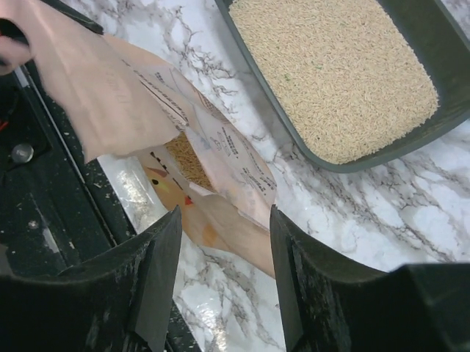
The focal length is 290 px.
Moving sideways, through which edge could the bag @ 128,103 leave the frame after the shorter trip: right or left? left
Which way should I slide the picture under the crop box to centre the litter box @ 439,43, left or right? left
Which side edge of the image, left or right, would the litter box @ 439,43 reach first if pushed sideways along the shortest route out? right
If the camera pans left, does the bag @ 128,103 leave the frame later or earlier than whatever is at the centre right now? later
